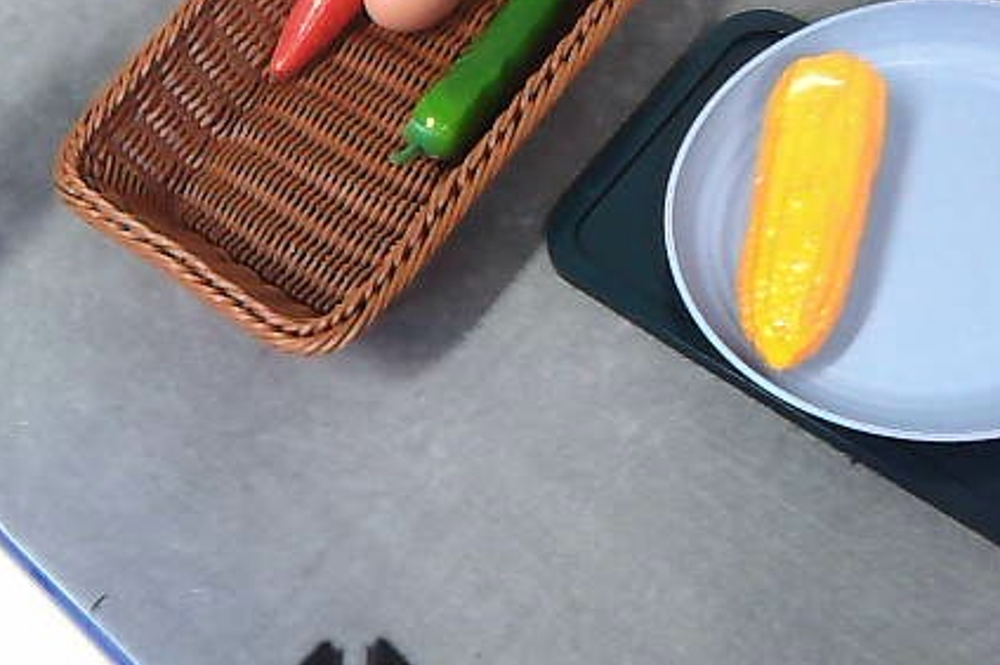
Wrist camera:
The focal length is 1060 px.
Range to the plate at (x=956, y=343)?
approximately 41.9 cm
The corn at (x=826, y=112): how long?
approximately 13.2 cm
